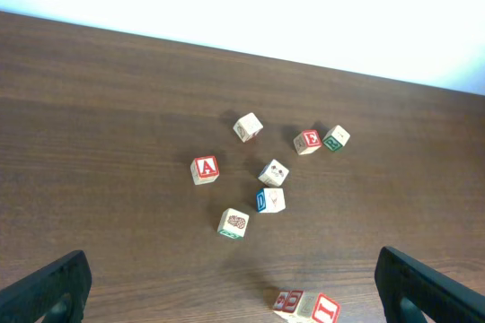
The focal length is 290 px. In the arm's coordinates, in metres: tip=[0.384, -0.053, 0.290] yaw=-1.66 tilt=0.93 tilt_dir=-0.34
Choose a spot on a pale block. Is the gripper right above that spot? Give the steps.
Pale block: at (273, 175)
Spot straight below the gripper: (157, 287)
Error right in the image ≈ 0.150 m
Error up in the image ≈ 0.156 m
Image right, in the arm's axes = (cos(yaw), sin(yaw)) = (cos(-1.66), sin(-1.66)) = (-0.089, -0.996)
Image up, in the arm's axes = (-sin(yaw), cos(yaw)) = (0.996, -0.089)
Move = error right · image right + error up · image up = 0.150 · (-0.089, -0.996) + 0.156 · (0.996, -0.089) = (0.142, -0.163) m
Goal = tip + move = (0.384, -0.053) + (0.142, -0.163) = (0.526, -0.216) m
Length of the move = √(0.142² + (-0.163)²) = 0.216 m
Lined up (within 0.02 m)? 0.216 ≥ 0.02, so no
